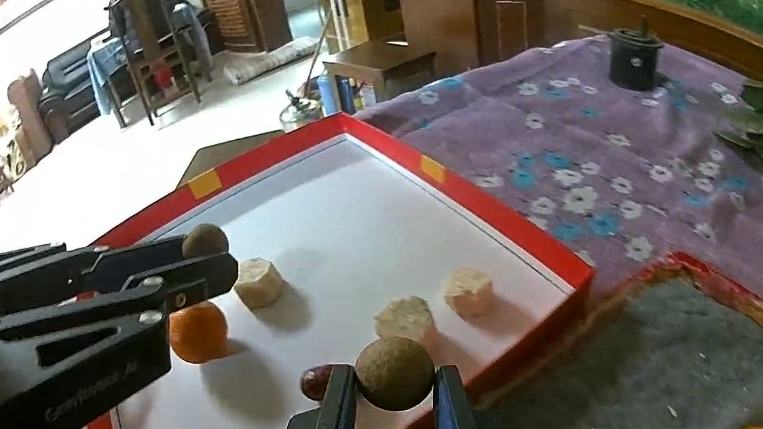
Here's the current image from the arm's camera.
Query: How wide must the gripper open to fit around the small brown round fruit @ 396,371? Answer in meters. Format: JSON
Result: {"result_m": 0.022}
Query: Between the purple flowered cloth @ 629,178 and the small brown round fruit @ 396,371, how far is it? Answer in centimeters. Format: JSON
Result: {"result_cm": 26.8}
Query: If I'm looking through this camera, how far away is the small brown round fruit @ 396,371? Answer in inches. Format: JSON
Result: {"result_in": 4.5}
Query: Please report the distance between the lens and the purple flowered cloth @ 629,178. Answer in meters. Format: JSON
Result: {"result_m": 0.280}
